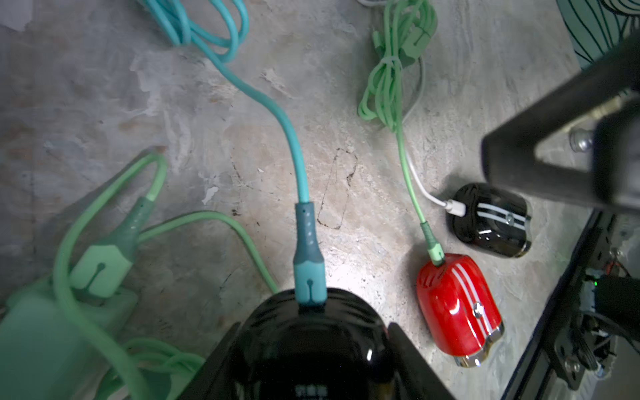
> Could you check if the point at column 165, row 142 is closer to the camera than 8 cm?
No
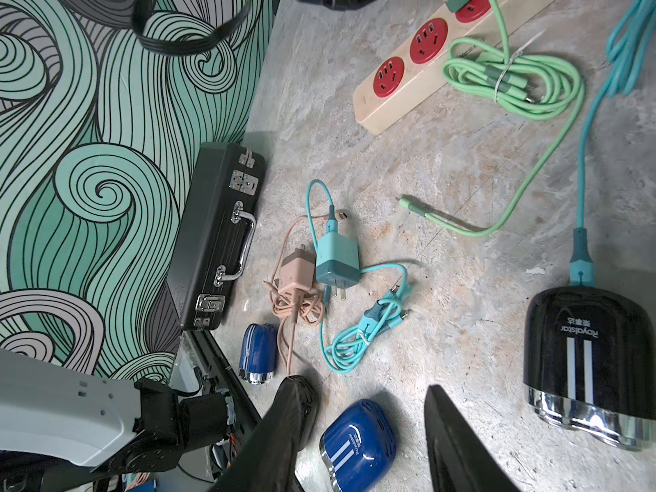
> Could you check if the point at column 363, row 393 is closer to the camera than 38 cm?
Yes
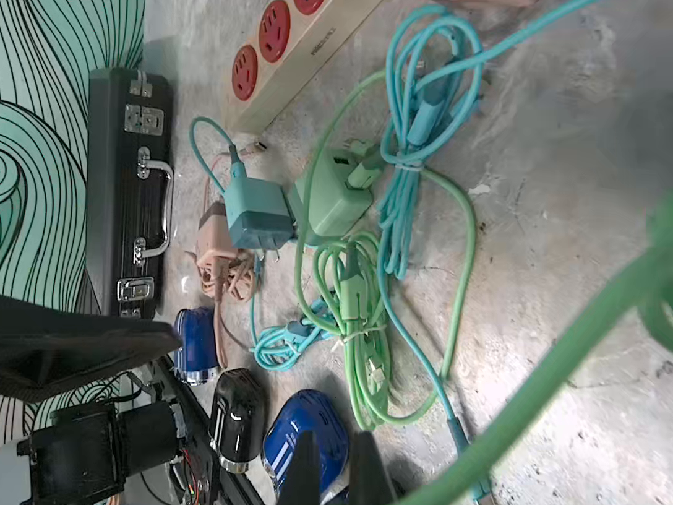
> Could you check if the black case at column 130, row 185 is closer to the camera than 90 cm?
Yes
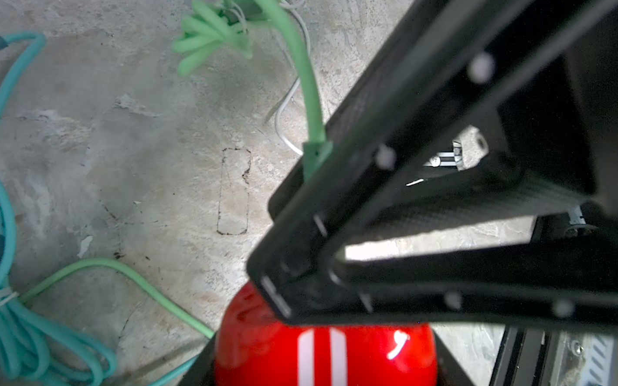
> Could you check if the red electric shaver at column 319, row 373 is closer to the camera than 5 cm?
No
